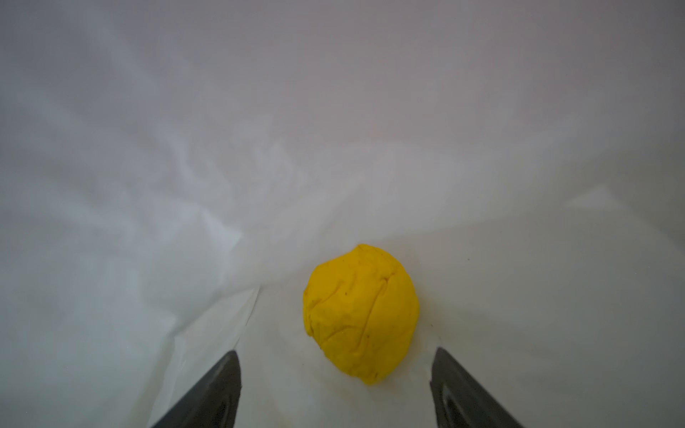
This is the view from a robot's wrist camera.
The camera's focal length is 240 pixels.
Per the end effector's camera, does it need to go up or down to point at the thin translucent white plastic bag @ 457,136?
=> up
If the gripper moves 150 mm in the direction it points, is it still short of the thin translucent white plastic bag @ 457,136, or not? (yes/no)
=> yes
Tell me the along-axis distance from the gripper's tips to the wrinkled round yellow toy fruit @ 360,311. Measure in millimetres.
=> 45 mm
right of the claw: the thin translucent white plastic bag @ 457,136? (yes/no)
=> yes
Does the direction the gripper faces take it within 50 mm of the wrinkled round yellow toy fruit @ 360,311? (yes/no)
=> yes
